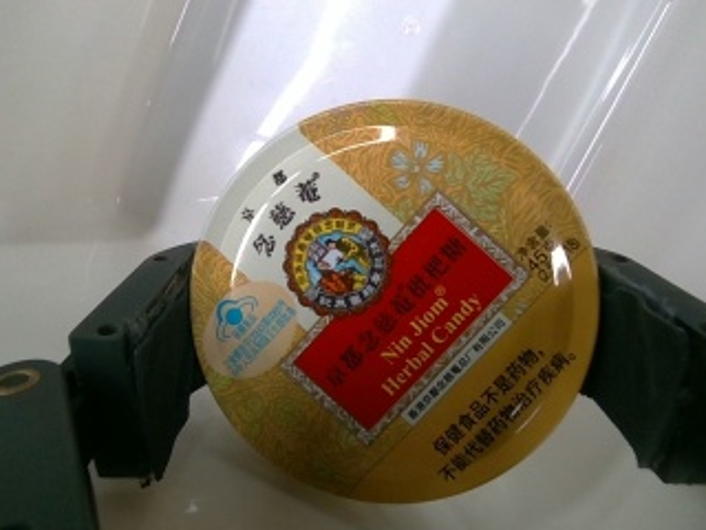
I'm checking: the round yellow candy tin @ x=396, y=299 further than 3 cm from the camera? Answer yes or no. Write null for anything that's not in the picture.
yes

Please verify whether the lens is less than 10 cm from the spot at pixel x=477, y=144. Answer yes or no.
yes

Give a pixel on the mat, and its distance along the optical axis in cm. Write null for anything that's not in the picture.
null

